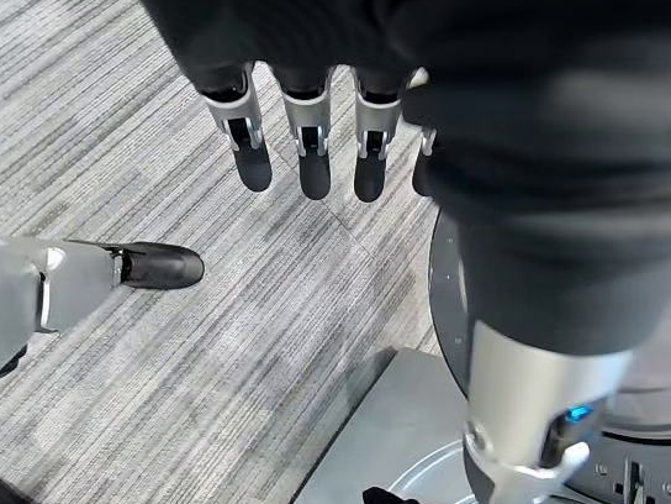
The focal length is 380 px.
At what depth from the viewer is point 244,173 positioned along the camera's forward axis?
0.613 feet

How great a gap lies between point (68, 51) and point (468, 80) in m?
0.652

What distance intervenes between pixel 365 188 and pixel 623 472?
0.357 m

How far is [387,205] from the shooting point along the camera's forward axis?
2.439ft

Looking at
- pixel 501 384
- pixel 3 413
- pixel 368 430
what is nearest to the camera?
pixel 501 384

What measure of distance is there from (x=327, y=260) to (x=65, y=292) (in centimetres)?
40.6

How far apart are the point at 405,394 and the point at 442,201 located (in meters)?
0.618

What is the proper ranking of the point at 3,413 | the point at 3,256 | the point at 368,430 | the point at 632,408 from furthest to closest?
the point at 368,430 > the point at 3,413 > the point at 632,408 > the point at 3,256

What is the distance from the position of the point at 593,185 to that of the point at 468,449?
7.7 centimetres

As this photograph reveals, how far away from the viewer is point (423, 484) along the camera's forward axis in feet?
1.607

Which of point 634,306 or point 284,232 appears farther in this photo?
point 284,232

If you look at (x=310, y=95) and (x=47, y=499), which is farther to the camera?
(x=47, y=499)

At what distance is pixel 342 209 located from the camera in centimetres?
69.8

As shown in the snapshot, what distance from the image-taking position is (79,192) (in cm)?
53.6

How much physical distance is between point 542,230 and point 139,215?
1.949 feet

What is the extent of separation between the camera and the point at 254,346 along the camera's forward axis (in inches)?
24.50

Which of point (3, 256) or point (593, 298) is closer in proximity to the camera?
point (593, 298)

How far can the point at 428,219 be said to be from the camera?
792 mm

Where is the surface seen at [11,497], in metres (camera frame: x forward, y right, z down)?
(0.478, -0.394, 0.300)

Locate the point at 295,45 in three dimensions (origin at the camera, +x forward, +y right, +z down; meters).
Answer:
(0.066, -0.006, -0.033)

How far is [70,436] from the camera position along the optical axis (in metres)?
0.518

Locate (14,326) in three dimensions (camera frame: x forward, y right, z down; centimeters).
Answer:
(26.2, -20.6, 4.9)

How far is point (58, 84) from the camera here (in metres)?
0.535
